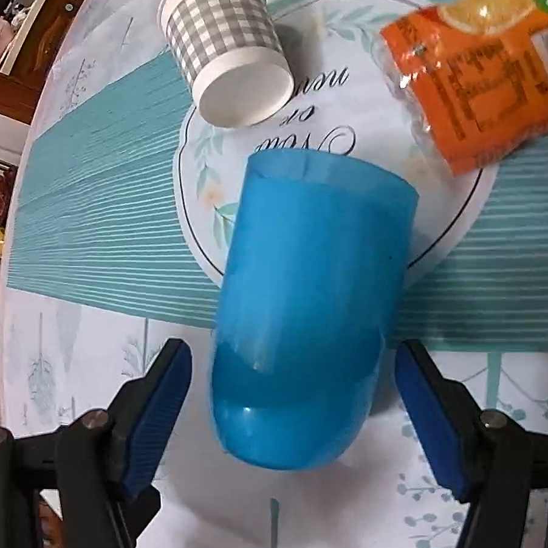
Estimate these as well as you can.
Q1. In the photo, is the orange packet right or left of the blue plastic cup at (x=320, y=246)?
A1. right

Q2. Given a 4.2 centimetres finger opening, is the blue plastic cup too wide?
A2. yes

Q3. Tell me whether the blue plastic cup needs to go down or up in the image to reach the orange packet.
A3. up

